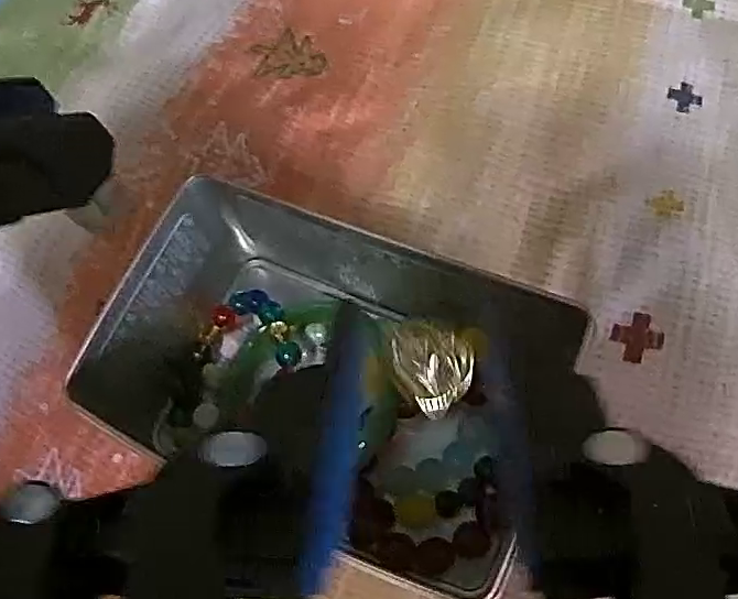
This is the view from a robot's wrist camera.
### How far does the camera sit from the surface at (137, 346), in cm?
Approximately 22.2 cm

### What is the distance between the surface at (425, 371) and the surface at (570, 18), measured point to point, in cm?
Approximately 18.8 cm

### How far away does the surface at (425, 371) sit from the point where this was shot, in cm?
Approximately 22.7 cm

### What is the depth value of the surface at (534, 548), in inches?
Approximately 2.8 in

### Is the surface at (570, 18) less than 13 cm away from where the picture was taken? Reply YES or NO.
NO

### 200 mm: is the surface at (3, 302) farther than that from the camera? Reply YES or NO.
YES

